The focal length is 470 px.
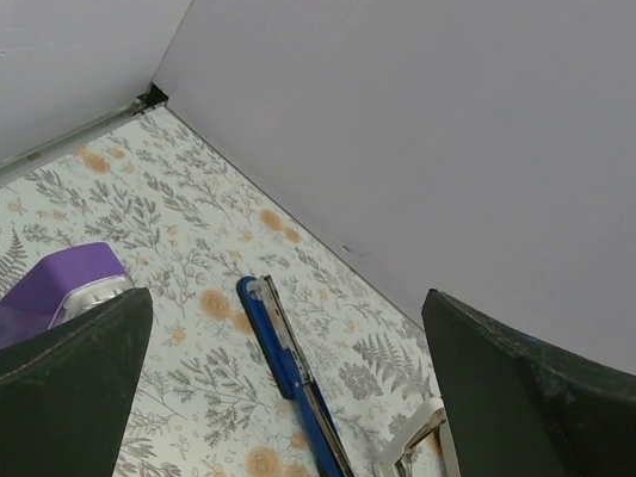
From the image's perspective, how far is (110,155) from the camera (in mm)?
570

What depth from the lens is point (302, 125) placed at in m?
0.69

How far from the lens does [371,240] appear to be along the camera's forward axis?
76.0 cm

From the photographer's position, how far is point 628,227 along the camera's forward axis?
64.6cm

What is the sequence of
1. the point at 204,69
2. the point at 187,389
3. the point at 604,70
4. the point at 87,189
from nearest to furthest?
the point at 187,389 < the point at 87,189 < the point at 604,70 < the point at 204,69

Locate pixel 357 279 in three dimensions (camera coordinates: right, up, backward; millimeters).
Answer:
(62, -66, -754)

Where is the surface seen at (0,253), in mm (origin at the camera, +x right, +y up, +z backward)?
(-290, -14, -408)

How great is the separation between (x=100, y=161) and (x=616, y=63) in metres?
0.62

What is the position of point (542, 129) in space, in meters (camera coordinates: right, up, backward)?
(0.288, 0.140, -0.617)

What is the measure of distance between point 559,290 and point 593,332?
9.3 centimetres

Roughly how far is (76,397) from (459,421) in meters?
0.09

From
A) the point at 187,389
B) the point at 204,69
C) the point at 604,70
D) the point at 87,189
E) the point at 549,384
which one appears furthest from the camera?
the point at 204,69

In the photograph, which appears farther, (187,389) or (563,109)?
(563,109)

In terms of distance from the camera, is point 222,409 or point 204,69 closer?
point 222,409

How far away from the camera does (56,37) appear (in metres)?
0.43

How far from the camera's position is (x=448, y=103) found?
2.070ft

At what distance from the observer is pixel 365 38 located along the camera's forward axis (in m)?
0.62

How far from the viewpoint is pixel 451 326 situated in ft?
0.42

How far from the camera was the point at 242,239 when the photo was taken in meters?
0.64

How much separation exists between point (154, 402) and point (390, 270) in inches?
18.06

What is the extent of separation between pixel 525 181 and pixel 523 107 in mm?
102

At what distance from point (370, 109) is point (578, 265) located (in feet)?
1.23

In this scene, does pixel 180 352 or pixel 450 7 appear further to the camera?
pixel 450 7
